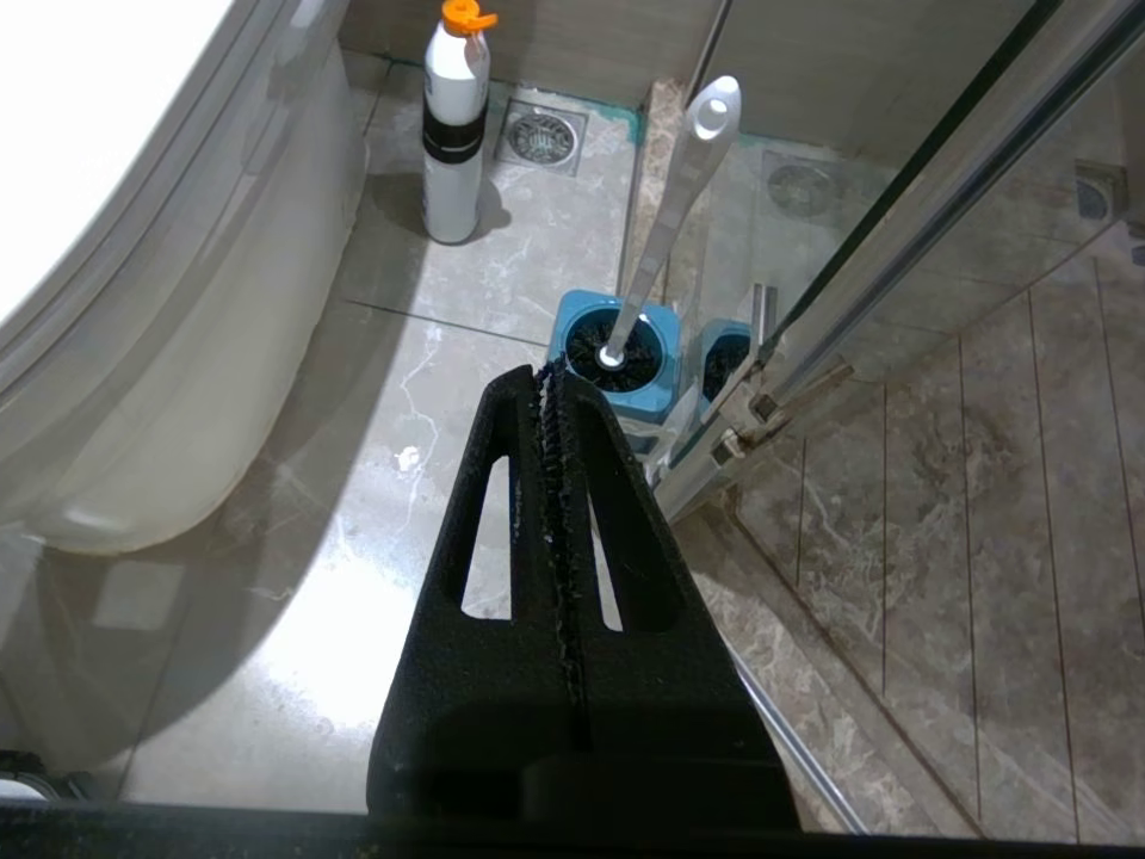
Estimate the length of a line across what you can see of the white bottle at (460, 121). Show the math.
Actual size ≈ 5.5 cm
Edge pixels: (424, 118), (484, 124)
Size in the image = √((484 - 424)² + (124 - 118)²) = 60 px
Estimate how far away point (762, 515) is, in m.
0.718
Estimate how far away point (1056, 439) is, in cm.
77.6
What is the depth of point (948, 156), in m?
0.284
